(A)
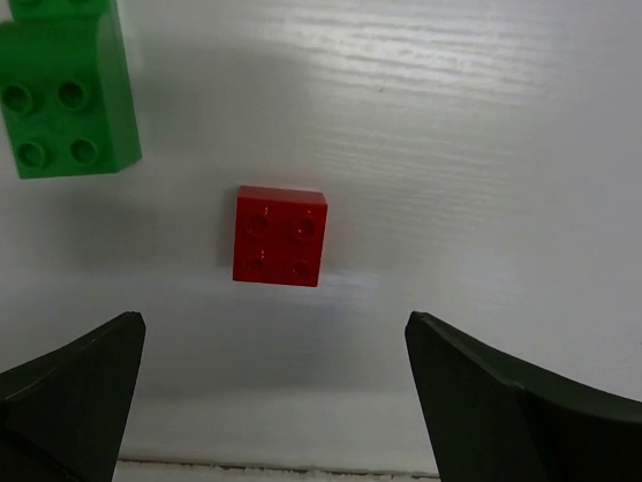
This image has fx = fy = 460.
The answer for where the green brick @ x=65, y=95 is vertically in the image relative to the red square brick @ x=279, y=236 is up.
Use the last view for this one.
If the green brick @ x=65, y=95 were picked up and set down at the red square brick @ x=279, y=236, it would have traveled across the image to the right.
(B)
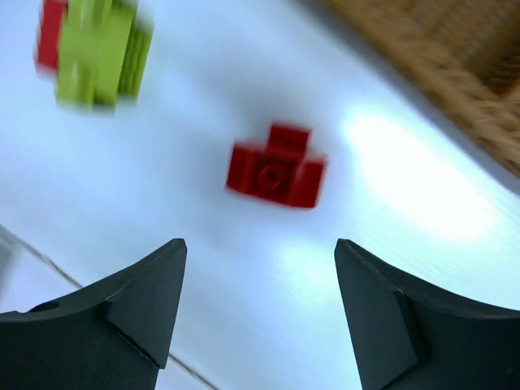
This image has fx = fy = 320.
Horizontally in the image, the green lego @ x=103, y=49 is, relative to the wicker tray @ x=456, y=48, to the left.
